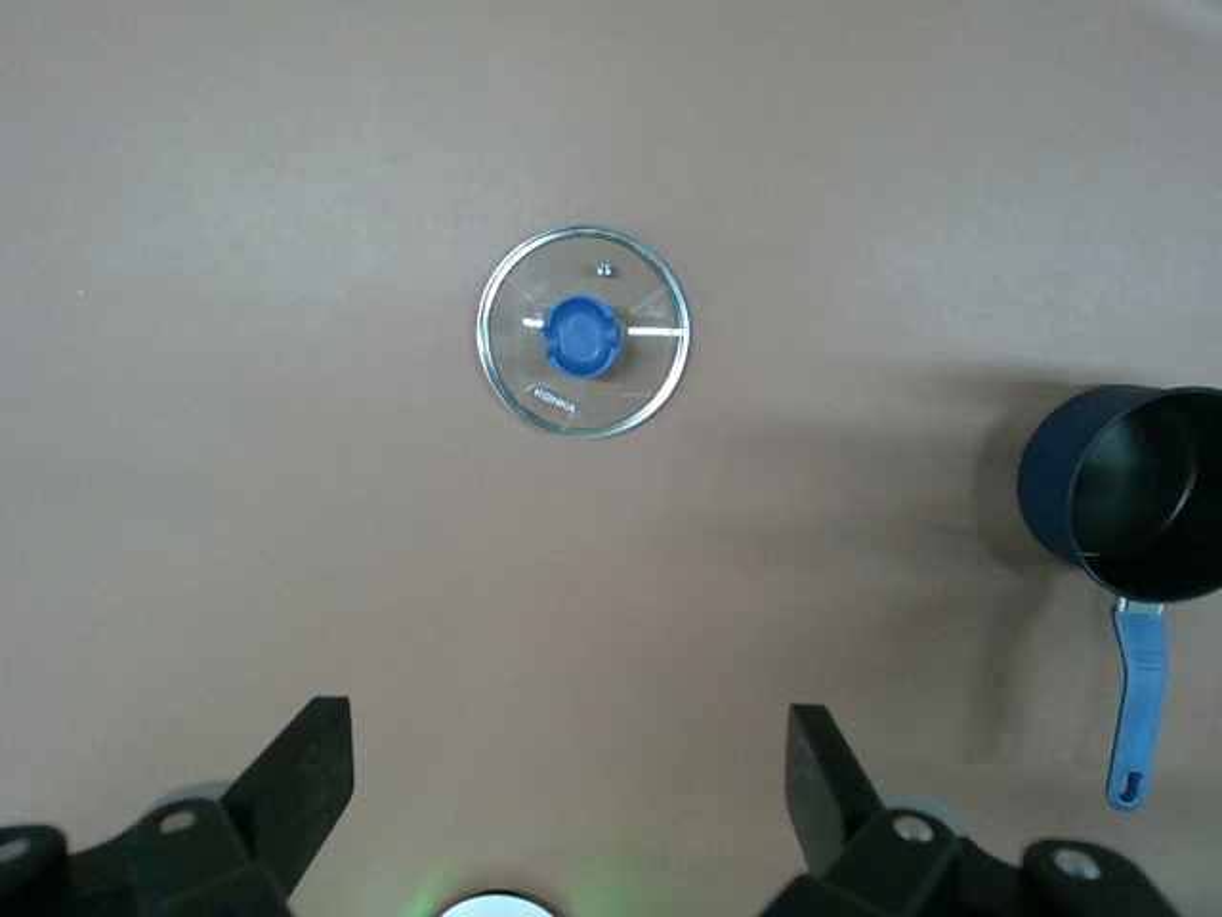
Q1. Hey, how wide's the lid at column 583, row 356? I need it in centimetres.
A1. about 17.2 centimetres

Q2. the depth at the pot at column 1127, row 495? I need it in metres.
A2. about 0.635 metres

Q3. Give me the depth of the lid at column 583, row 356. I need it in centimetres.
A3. about 55.7 centimetres

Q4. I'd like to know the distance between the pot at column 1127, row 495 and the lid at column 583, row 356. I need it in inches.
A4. about 19.1 inches

